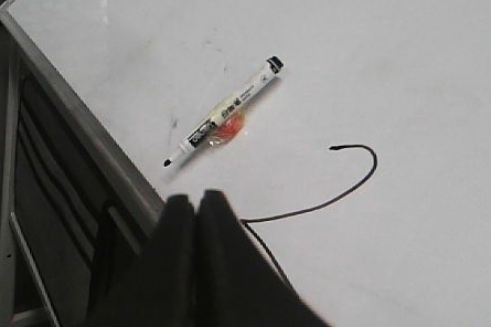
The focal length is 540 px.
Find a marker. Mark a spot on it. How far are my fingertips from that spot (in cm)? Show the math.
Where the fingertips would meet: pixel (205, 232), depth ≈ 11.7 cm
Marker: pixel (265, 75), depth ≈ 47.3 cm
Ahead = object depth - fingertip depth = 47.3 - 11.7 = 35.6 cm
Right of the fingertips ≈ 5.5 cm
Down from the fingertips ≈ -4.1 cm
Total distance = sqrt(ahead^2 + right^2 + down^2) = sqrt(35.6^2 + 5.5^2 + (-4.1)^2) = 36.3 cm
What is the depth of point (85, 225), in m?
0.733
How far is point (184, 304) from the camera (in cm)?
7.3
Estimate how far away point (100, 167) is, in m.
0.570
